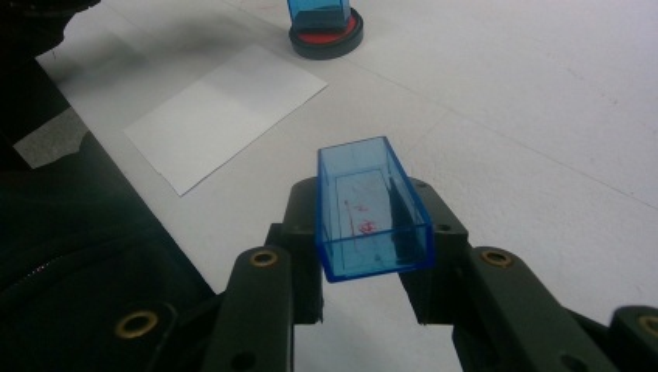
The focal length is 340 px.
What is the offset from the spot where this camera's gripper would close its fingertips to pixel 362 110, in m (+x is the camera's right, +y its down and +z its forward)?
(0.017, -0.064, 0.147)

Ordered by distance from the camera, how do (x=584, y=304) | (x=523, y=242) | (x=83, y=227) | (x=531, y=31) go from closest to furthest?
1. (x=584, y=304)
2. (x=523, y=242)
3. (x=83, y=227)
4. (x=531, y=31)

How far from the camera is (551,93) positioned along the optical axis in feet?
0.791

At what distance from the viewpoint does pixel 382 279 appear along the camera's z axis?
0.607 feet

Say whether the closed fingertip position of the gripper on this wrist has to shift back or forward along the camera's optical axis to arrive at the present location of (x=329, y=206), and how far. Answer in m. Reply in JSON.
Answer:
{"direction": "back", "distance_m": 0.020}

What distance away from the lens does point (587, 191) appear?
19.5cm

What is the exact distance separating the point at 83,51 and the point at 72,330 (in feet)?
1.056

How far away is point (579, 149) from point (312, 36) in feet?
0.736

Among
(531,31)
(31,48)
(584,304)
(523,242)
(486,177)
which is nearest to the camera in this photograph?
(584,304)

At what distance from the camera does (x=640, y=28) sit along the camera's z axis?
265mm

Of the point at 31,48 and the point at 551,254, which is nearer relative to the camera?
the point at 551,254

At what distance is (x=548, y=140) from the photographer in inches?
8.63

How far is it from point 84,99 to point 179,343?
0.352 meters

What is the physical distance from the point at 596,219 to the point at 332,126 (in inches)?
6.80

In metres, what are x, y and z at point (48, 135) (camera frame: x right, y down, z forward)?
(-0.951, -0.170, 1.139)

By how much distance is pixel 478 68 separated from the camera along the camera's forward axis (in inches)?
10.49

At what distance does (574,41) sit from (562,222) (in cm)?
17.2

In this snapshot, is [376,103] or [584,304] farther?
[376,103]

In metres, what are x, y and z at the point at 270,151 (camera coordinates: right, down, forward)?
(-0.042, -0.025, 0.249)

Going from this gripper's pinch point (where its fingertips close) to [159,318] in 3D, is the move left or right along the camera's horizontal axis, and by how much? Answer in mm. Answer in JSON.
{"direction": "left", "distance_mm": 38}

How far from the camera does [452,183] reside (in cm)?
21.2

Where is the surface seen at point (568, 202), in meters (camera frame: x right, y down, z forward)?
(0.139, 0.010, 0.193)

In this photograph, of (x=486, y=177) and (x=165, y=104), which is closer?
(x=486, y=177)

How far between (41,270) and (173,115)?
149mm

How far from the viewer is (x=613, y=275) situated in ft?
0.553

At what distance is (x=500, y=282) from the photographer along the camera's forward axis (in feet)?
0.207

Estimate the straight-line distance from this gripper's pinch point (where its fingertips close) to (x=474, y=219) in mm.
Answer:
114
